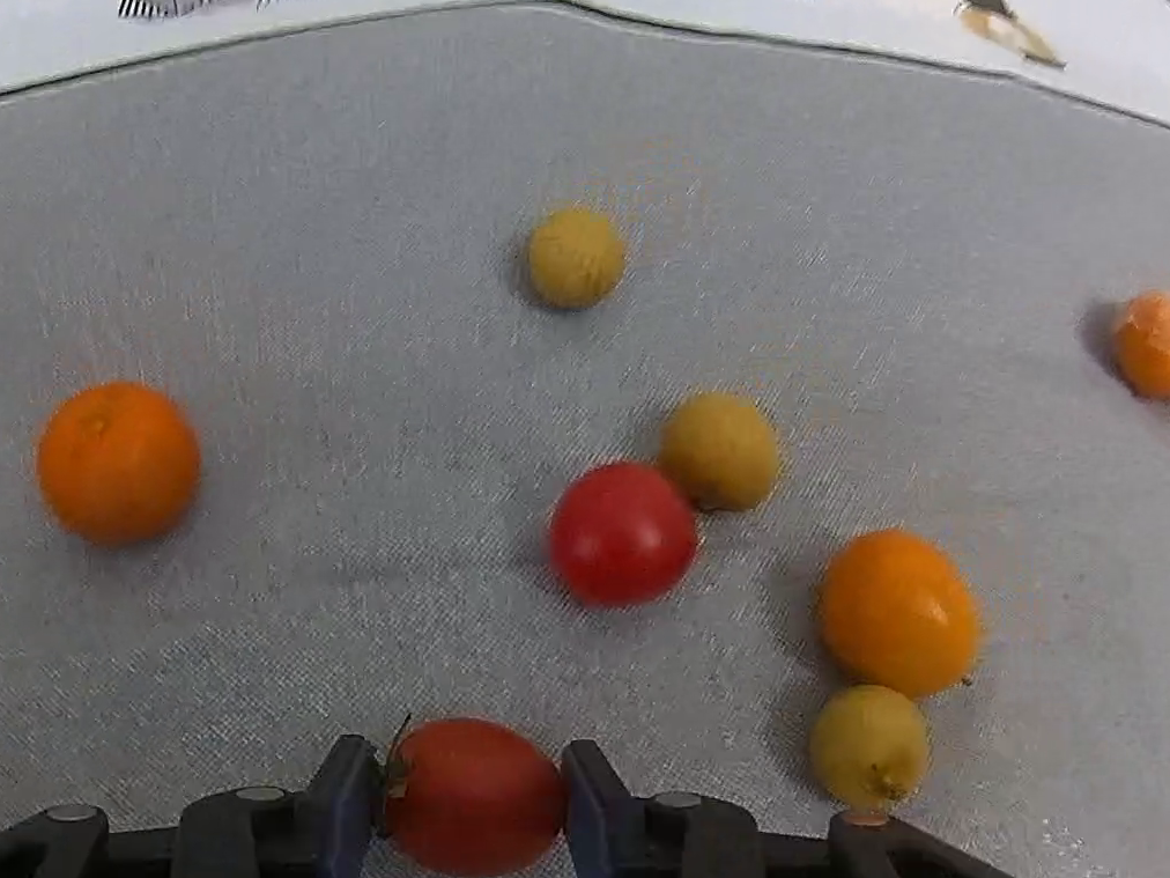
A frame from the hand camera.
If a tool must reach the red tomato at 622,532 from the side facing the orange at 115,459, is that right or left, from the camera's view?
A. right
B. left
B. left

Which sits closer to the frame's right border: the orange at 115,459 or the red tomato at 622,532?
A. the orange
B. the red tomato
B. the red tomato

